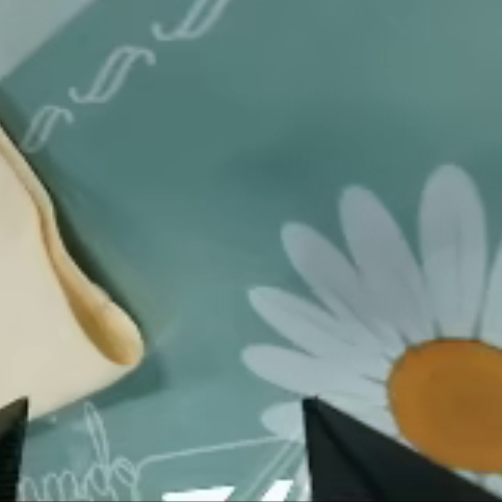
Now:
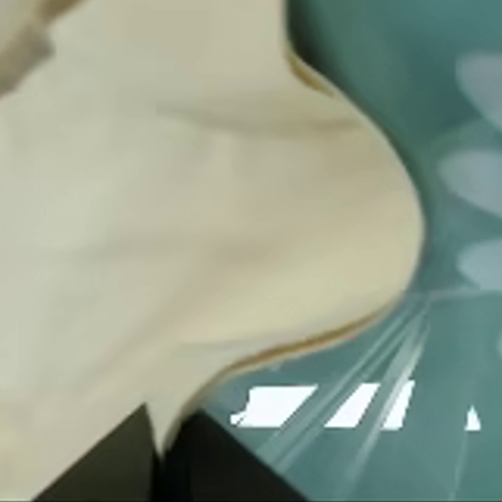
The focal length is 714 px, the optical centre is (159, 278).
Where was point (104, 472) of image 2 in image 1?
on the gripper
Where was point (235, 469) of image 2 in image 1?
on the gripper
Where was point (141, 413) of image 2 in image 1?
on the gripper
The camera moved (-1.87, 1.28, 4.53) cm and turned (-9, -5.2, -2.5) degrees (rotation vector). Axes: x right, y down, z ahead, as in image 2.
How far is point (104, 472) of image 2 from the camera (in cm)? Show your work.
In image 1: it moves with the camera, so can't triangulate
Depth by eye ≈ 14.3 cm
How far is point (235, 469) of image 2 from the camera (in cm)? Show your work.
In image 1: it moves with the camera, so can't triangulate
Depth by eye ≈ 14.5 cm
